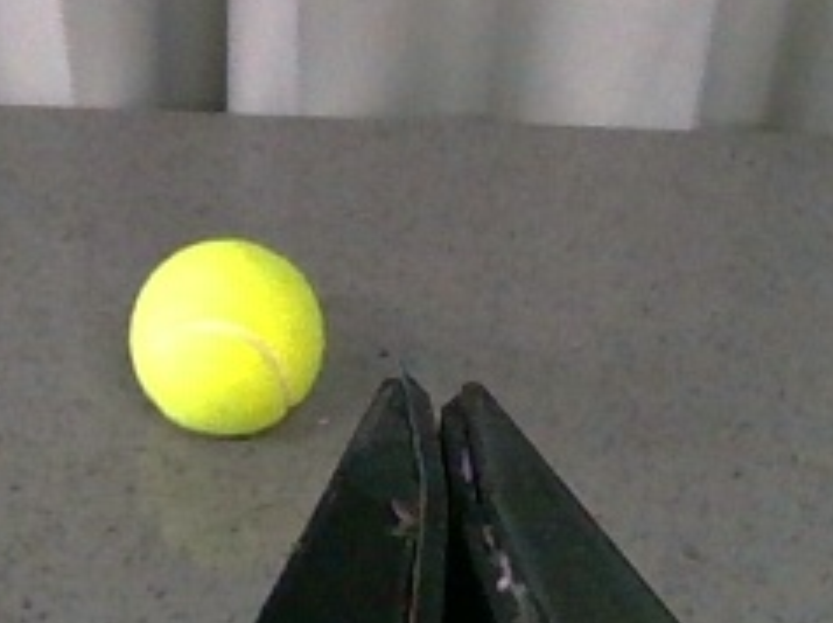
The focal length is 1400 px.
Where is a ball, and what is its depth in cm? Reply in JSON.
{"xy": [229, 327], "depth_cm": 46.1}
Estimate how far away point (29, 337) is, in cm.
54.0
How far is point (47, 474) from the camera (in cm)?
47.7
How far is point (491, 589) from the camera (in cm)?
7.8
